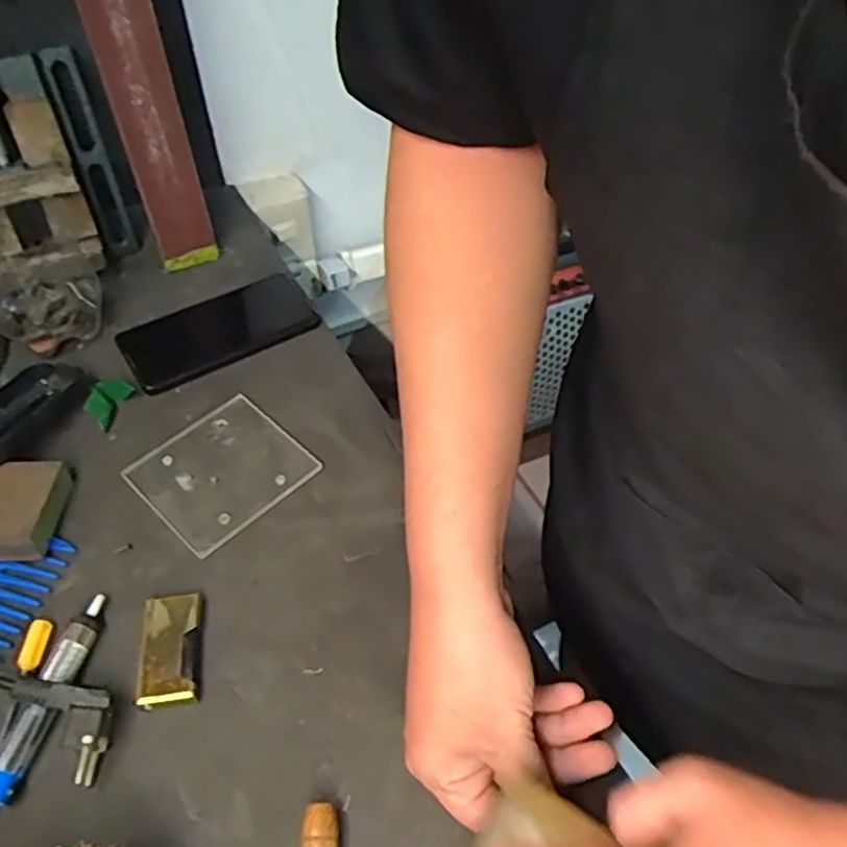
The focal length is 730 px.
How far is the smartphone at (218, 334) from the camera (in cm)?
64.4
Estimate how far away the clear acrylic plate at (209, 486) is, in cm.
55.1
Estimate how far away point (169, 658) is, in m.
0.45
